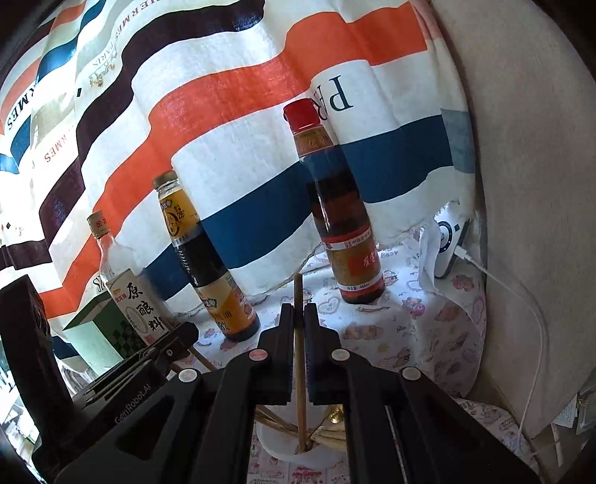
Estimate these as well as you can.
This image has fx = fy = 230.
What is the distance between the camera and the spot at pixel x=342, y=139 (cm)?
20.5
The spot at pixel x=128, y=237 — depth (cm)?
27.2
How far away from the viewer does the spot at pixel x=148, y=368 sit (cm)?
9.7
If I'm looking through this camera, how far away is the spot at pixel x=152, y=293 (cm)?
27.4
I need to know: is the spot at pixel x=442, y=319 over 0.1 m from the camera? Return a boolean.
true
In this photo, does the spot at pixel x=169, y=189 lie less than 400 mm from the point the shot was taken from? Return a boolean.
true
